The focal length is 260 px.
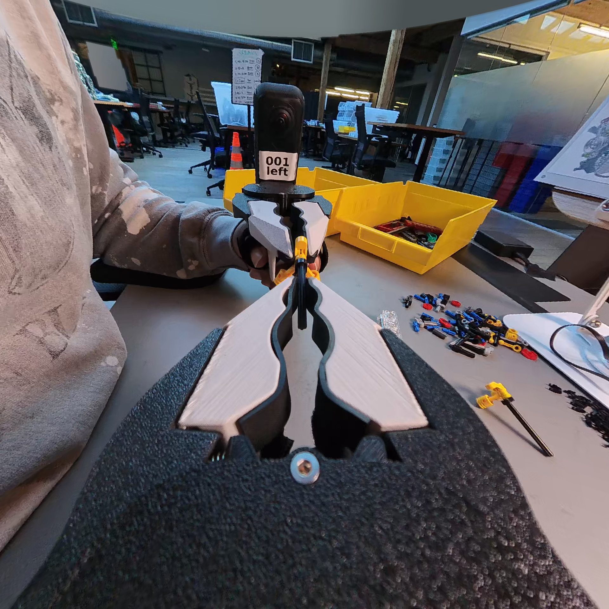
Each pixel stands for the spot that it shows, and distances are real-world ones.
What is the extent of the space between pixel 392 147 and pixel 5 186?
4.439 metres

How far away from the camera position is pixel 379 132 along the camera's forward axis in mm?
3649

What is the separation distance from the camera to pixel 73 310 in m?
0.204

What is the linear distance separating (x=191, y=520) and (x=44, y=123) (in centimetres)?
27.2

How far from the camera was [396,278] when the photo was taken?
0.434m

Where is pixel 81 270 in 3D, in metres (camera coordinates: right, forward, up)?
(-0.187, 0.215, 0.028)

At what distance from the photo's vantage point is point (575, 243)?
1631 mm

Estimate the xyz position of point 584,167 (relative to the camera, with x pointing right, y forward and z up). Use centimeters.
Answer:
(31.2, 28.5, 15.3)

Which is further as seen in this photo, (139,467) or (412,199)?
(412,199)

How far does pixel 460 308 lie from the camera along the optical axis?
1.237 feet

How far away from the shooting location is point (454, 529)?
0.144 feet

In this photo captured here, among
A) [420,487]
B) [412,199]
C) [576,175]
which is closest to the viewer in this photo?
[420,487]

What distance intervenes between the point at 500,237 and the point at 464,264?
0.564 feet

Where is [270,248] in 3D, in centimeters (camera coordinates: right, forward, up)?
(-2.4, 17.8, 3.9)

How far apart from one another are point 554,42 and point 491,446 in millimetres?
6076

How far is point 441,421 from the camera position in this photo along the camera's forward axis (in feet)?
0.212

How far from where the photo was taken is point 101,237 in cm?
32.7

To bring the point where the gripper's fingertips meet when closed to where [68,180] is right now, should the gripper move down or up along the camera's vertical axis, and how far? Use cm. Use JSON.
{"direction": "up", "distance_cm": 8.5}

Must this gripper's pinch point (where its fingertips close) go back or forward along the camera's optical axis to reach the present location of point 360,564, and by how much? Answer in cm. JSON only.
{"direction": "back", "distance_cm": 11.3}

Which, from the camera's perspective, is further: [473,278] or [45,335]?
[473,278]

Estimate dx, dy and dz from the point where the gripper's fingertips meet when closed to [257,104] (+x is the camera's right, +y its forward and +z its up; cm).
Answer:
(-4.1, 6.8, 15.9)

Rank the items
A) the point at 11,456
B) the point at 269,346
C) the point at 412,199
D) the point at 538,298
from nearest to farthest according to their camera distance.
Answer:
1. the point at 269,346
2. the point at 11,456
3. the point at 538,298
4. the point at 412,199

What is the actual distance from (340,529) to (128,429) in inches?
2.09

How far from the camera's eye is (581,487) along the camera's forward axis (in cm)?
18.9

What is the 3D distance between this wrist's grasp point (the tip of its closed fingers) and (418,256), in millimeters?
339

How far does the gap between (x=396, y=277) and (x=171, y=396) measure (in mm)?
424

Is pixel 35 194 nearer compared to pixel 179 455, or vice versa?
pixel 179 455
